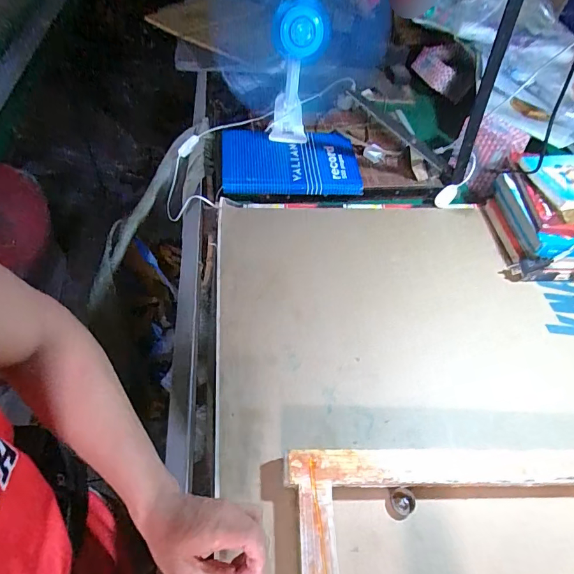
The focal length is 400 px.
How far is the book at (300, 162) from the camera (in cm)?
85.2
